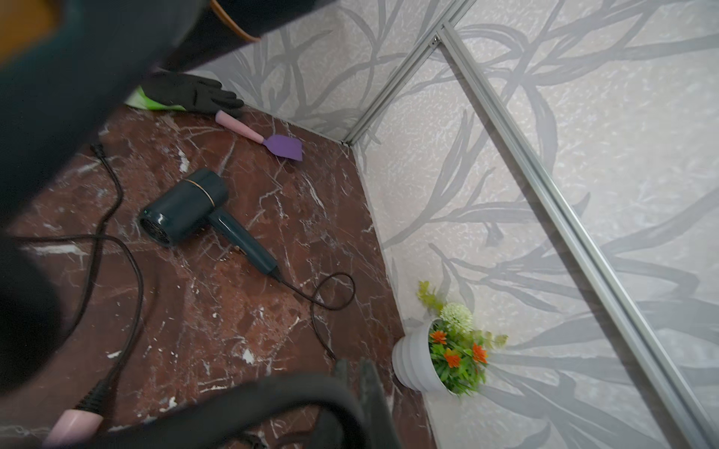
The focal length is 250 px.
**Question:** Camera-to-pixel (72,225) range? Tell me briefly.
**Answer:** 33.1 centimetres or so.

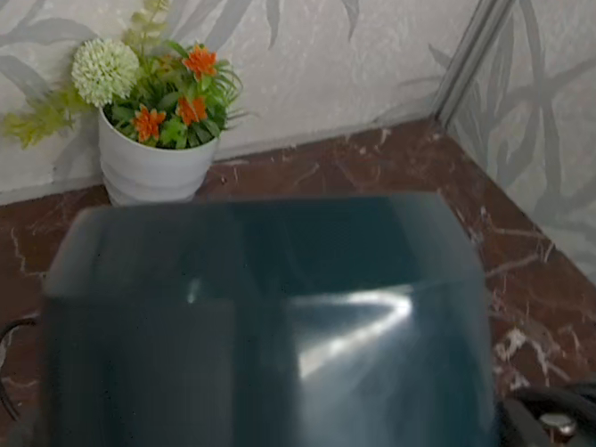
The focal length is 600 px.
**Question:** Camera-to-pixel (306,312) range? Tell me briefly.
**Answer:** 7.0 centimetres or so.

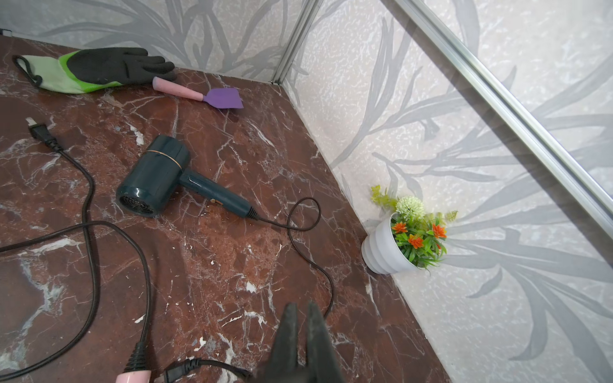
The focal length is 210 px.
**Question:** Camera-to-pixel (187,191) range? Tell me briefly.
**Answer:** 40.7 centimetres or so.

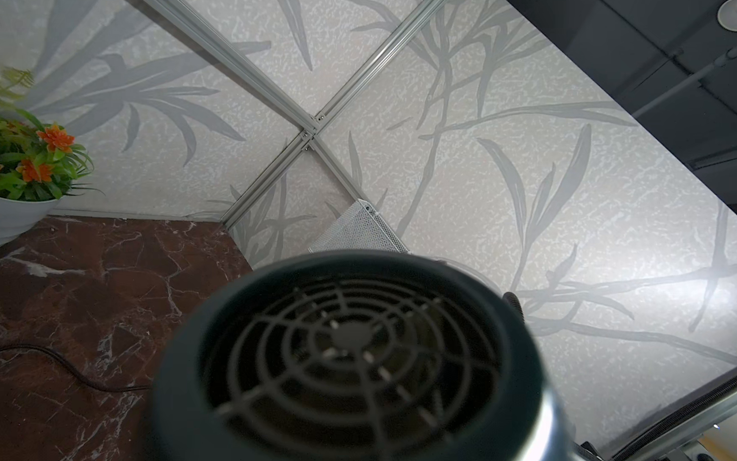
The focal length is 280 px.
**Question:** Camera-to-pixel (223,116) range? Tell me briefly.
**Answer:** 59.6 centimetres or so.

